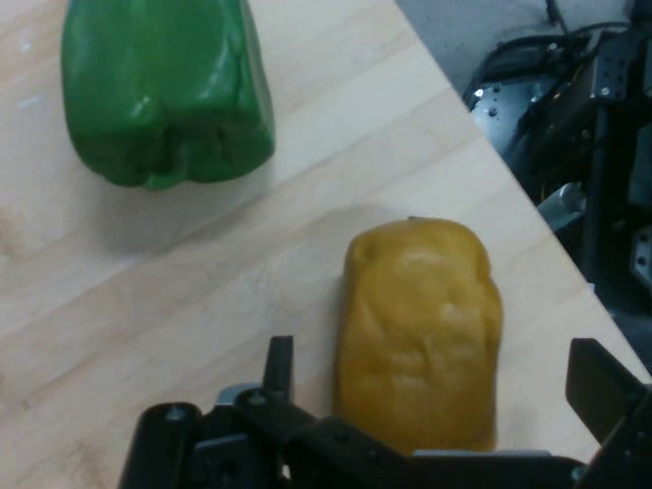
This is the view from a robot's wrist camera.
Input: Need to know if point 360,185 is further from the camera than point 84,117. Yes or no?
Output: yes
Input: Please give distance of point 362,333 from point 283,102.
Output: 112 millimeters
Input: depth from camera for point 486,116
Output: 711 millimeters
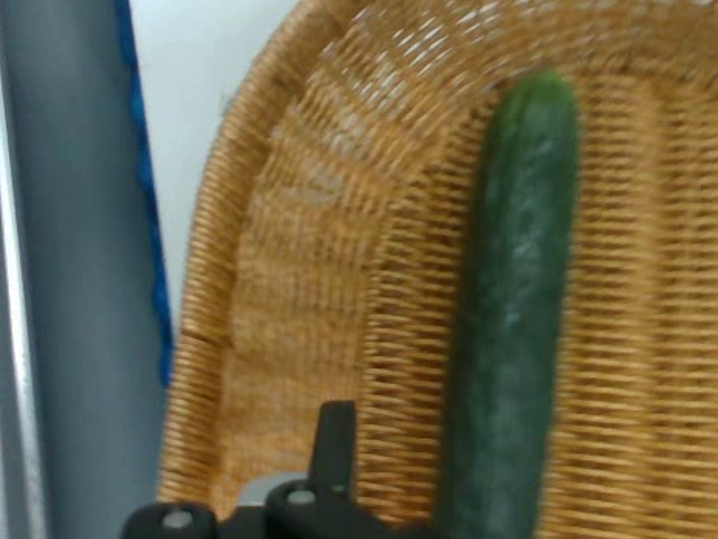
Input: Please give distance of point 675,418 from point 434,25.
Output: 175 millimeters
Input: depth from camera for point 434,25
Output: 366 millimeters
